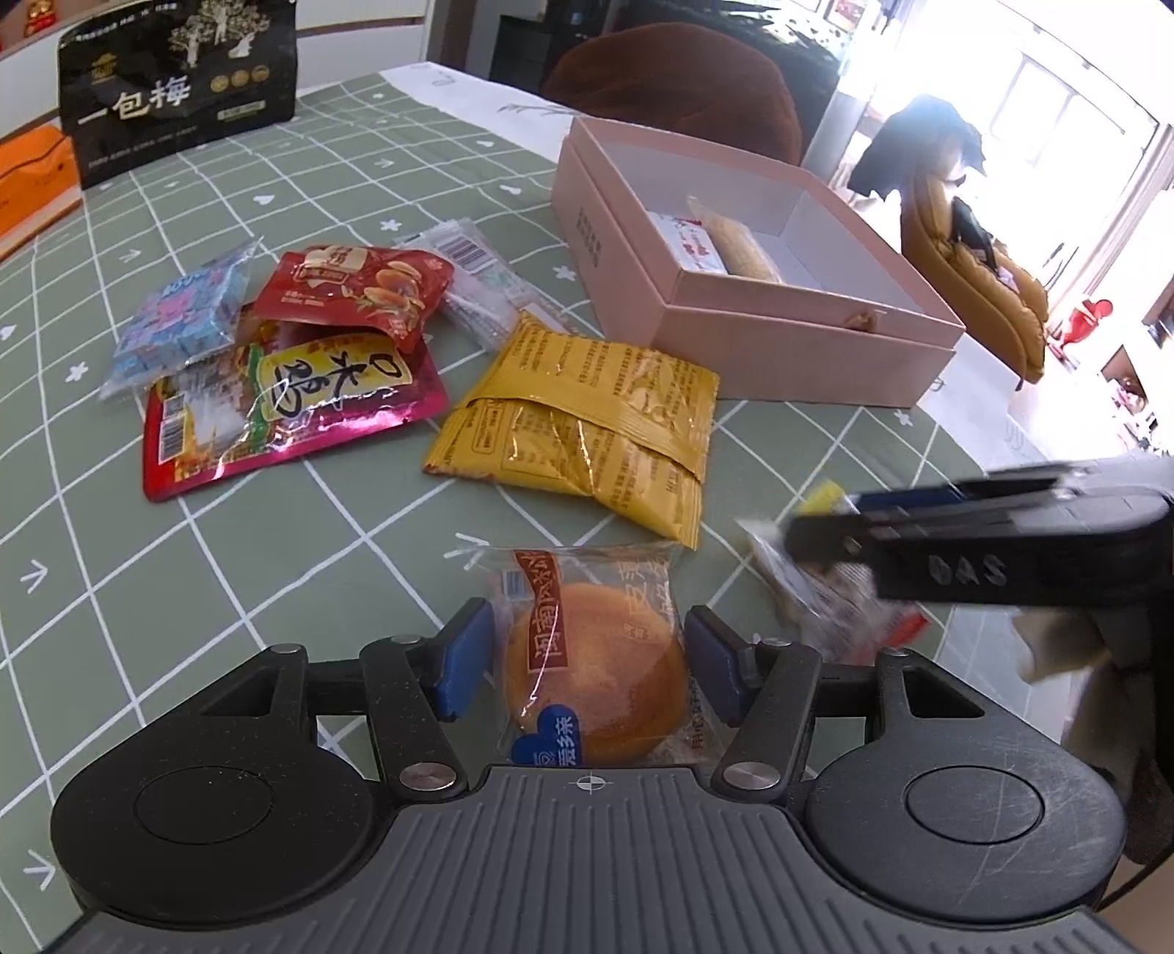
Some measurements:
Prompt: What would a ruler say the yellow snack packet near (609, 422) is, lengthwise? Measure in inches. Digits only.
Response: 3.7

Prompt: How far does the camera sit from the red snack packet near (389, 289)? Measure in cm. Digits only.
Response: 20.5

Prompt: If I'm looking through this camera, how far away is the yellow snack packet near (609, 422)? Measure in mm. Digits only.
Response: 192

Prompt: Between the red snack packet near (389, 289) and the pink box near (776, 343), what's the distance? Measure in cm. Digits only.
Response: 16.9

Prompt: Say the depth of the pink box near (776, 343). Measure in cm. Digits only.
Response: 23.1

